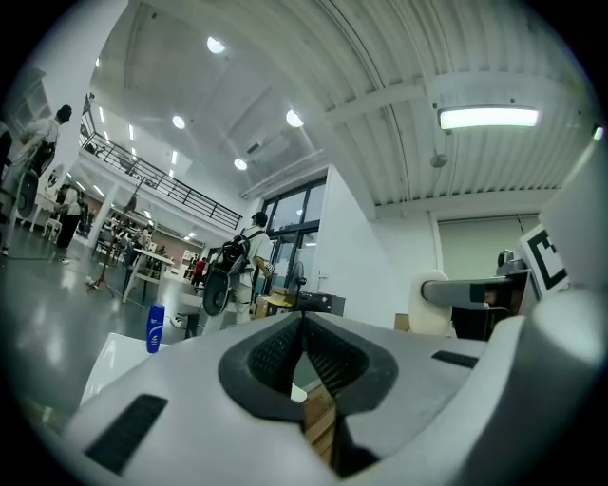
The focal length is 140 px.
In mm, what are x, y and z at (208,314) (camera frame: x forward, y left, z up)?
(1045, 820, -632)

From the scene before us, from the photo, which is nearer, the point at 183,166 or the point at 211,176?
the point at 183,166

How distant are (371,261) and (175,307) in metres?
3.579

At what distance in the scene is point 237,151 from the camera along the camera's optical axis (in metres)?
4.700

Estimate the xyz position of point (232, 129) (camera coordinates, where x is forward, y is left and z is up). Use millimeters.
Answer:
(3912, 2429, 3912)

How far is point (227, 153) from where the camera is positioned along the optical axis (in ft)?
15.591

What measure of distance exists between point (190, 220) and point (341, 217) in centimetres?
545.5

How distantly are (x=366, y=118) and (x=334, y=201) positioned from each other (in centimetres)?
232.7

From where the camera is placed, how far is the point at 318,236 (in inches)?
134.72

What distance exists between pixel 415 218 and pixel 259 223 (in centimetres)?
265.4

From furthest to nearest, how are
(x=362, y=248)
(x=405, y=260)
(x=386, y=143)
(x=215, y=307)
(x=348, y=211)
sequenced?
(x=348, y=211) > (x=362, y=248) > (x=405, y=260) > (x=386, y=143) > (x=215, y=307)

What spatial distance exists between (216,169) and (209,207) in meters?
1.747

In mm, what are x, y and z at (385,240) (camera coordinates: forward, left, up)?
(2448, -1528, 33)

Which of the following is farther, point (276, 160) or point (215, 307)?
point (276, 160)

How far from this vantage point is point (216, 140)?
424.1cm

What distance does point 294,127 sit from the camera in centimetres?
376.4

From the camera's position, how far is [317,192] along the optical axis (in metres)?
4.610

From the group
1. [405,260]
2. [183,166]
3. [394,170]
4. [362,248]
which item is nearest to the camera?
[394,170]

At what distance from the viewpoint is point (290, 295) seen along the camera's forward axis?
9.812 feet

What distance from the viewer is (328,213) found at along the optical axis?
353.2cm

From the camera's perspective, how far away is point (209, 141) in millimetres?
4248

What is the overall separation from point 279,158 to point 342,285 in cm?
485.5
